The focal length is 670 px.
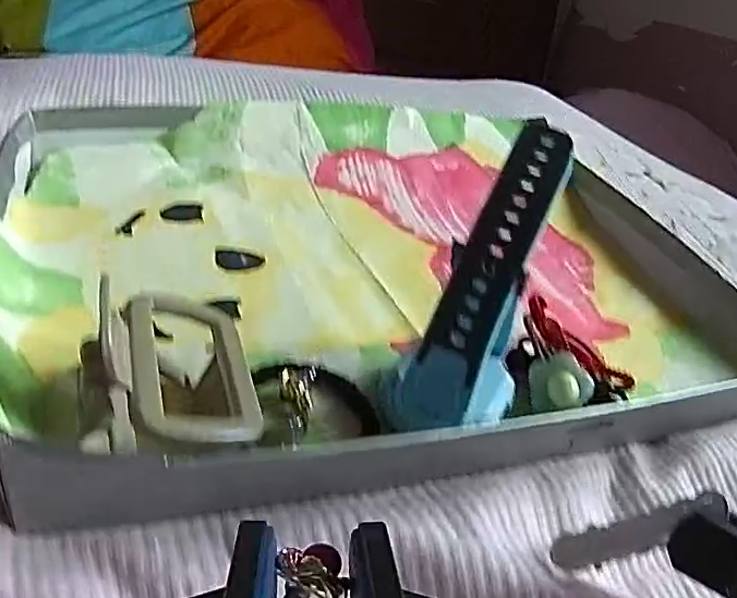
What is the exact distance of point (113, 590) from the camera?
0.149 meters

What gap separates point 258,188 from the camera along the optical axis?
35.2 centimetres

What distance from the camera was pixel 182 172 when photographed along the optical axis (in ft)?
1.135

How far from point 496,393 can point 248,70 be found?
373 millimetres

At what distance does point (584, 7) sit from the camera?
5.526 feet

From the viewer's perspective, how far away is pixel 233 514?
17.7 centimetres

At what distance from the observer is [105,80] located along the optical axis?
0.420 meters

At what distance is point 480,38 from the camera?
1.691 m

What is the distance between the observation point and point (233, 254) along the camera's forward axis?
29.7 centimetres

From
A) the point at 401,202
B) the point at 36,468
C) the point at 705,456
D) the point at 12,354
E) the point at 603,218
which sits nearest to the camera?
the point at 36,468

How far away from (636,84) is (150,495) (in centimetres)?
162.3

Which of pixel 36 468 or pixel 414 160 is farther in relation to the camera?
pixel 414 160

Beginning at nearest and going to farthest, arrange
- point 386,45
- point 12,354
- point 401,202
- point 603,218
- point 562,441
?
point 12,354, point 562,441, point 401,202, point 603,218, point 386,45

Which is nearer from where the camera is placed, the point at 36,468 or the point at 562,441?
the point at 36,468

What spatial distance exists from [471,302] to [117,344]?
102 millimetres

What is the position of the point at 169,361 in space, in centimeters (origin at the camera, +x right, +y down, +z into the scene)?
(-5.8, 1.8, 19.0)

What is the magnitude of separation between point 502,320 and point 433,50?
161.7 centimetres

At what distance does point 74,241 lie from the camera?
27.6 centimetres

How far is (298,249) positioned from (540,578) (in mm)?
188

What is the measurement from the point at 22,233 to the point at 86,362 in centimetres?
11.9

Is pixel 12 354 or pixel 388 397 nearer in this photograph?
pixel 12 354

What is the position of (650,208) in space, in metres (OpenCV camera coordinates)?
(0.214, -0.072, 0.476)

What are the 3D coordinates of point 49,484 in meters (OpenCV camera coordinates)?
(-0.078, 0.044, 0.147)
